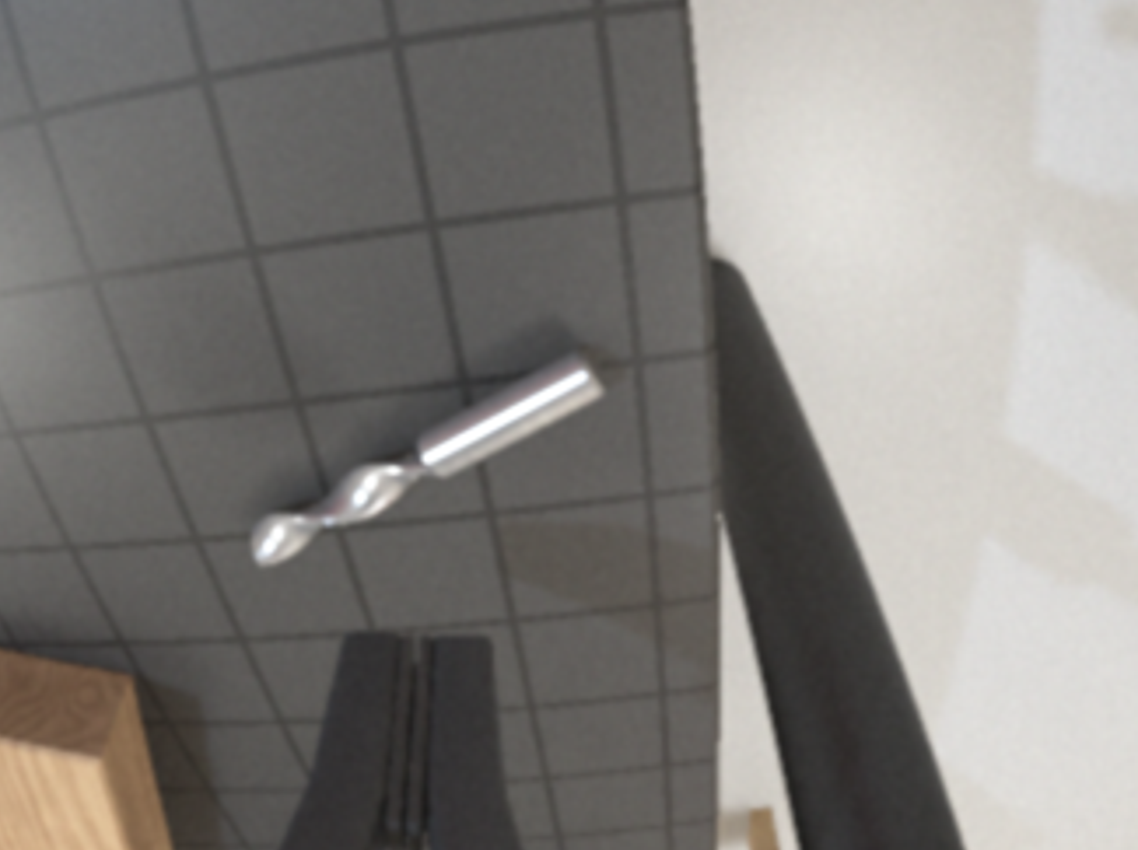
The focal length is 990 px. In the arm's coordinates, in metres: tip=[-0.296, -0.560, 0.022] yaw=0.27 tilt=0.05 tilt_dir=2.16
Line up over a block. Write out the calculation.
Block: pixel (57, 792)
Where the gripper would land: (432, 512)
Offset right in the picture ≈ -0.081 m
Offset up in the picture ≈ -0.067 m
Picture right, in the arm's axes = (cos(yaw), sin(yaw)) = (cos(0.27), sin(0.27)) = (0.964, 0.267)
Picture up, in the arm's axes = (-sin(yaw), cos(yaw)) = (-0.267, 0.964)
Move = offset right × picture right + offset up × picture up = -0.081 × (0.964, 0.267) + (-0.067) × (-0.267, 0.964) = (-0.060, -0.086) m
Goal = tip + move = (-0.296, -0.560) + (-0.060, -0.086) = (-0.356, -0.646) m
Distance to move = √((-0.060)² + (-0.086)²) = 0.105 m
Lined up before the move (within 0.02 m)? 0.105 ≥ 0.02, so no
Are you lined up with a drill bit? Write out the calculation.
Drill bit: pixel (442, 449)
Where the gripper would land: (432, 512)
Offset right in the picture ≈ 0.002 m
Offset up in the picture ≈ 0.020 m
Picture right, in the arm's axes = (cos(yaw), sin(yaw)) = (cos(0.27), sin(0.27)) = (0.964, 0.267)
Picture up, in the arm's axes = (-sin(yaw), cos(yaw)) = (-0.267, 0.964)
Move = offset right × picture right + offset up × picture up = 0.002 × (0.964, 0.267) + 0.020 × (-0.267, 0.964) = (-0.003, 0.020) m
Goal = tip + move = (-0.296, -0.560) + (-0.003, 0.020) = (-0.299, -0.540) m
Distance to move = √((-0.003)² + 0.020²) = 0.02022 m
Lined up (within 0.02 m)? 0.02022 ≥ 0.02, so no
